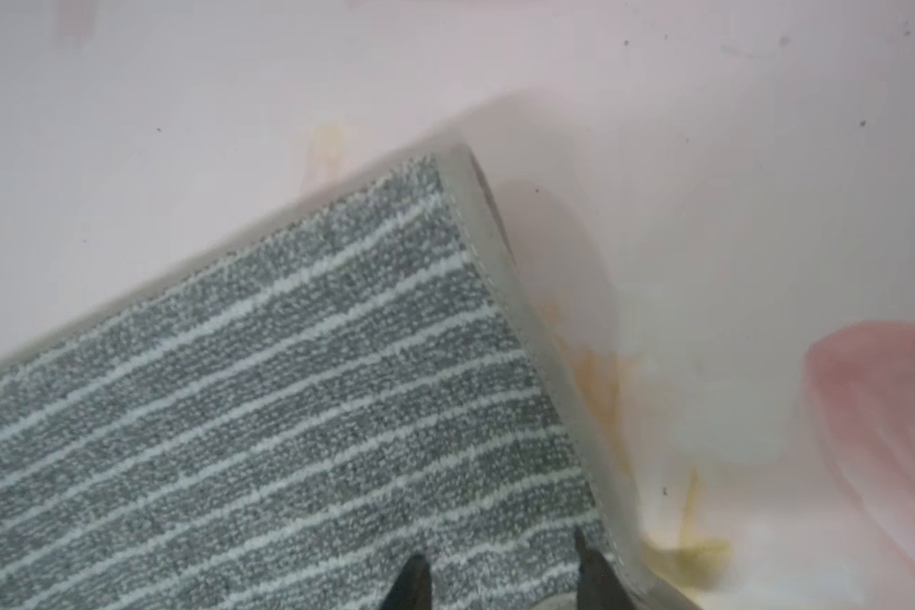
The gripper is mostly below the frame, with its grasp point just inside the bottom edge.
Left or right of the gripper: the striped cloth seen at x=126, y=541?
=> left
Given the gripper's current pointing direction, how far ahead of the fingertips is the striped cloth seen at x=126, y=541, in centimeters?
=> 4.0cm
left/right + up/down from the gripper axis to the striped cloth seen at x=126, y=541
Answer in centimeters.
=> 11.9cm left; 3.8cm down
